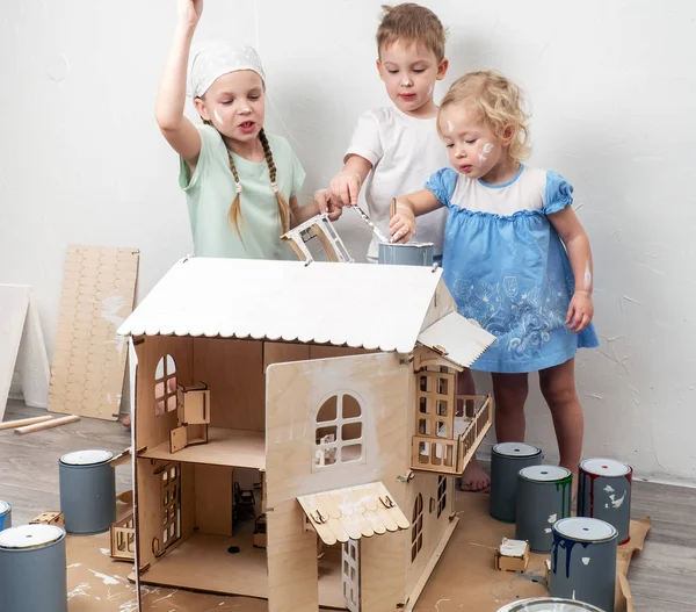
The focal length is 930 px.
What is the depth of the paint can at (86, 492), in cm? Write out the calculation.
Edges: (88, 449), (87, 534)
Real span ≈ 15.4 cm
Apparent span = √((88 − 87)² + (534 − 449)²) = 85 px
Depth = focal length × real span / apparent span = 930 × 15.4 / 85 = 168.5 cm
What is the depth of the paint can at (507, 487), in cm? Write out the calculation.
Edges: (515, 442), (512, 522)
Real span ≈ 15.3 cm
Apparent span = √((515 − 512)² + (522 − 442)²) = 80 px
Depth = focal length × real span / apparent span = 930 × 15.3 / 80 = 177.9 cm
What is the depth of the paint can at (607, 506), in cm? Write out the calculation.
Edges: (622, 462), (619, 544)
Real span ≈ 14.5 cm
Apparent span = √((622 − 619)² + (544 − 462)²) = 82 px
Depth = focal length × real span / apparent span = 930 × 14.5 / 82 = 164.5 cm
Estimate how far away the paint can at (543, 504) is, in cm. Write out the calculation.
Edges: (546, 464), (542, 553)
Real span ≈ 15.5 cm
Apparent span = √((546 − 542)² + (553 − 464)²) = 89 px
Depth = focal length × real span / apparent span = 930 × 15.5 / 89 = 162.0 cm
